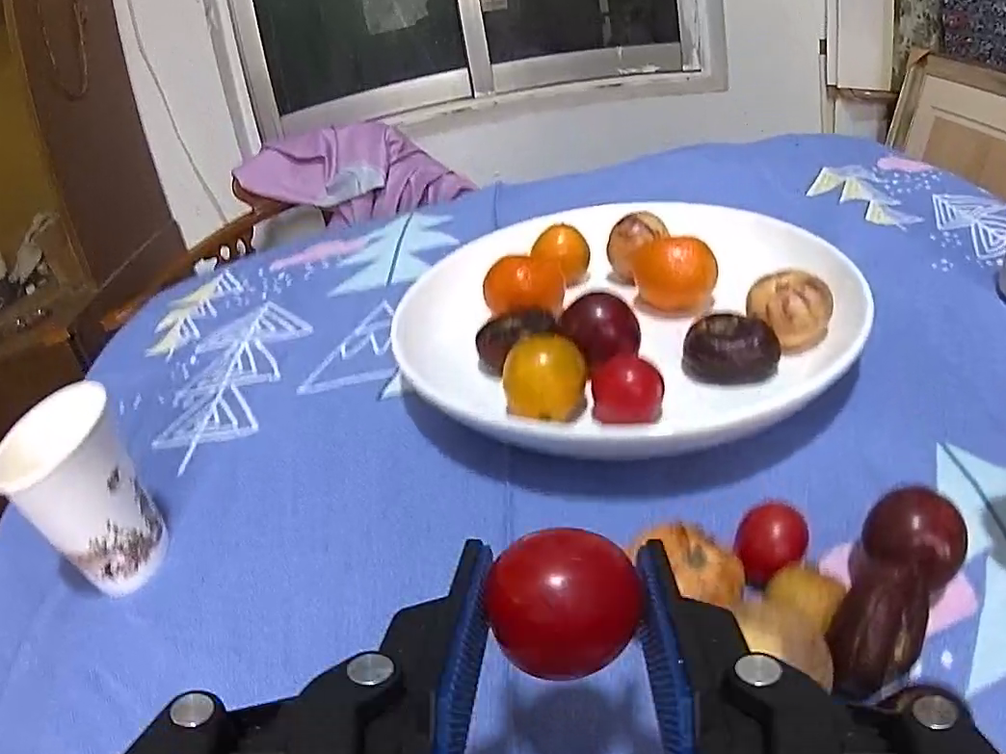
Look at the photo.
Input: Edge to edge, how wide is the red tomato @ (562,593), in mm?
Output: 28
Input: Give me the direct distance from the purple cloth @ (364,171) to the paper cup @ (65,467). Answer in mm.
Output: 915
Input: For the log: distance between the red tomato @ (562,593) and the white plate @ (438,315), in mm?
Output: 264
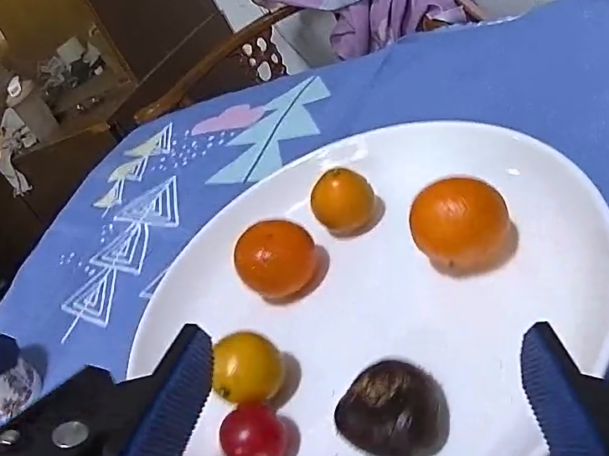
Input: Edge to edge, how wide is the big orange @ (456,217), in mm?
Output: 48
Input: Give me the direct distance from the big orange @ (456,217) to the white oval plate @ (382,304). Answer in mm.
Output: 63
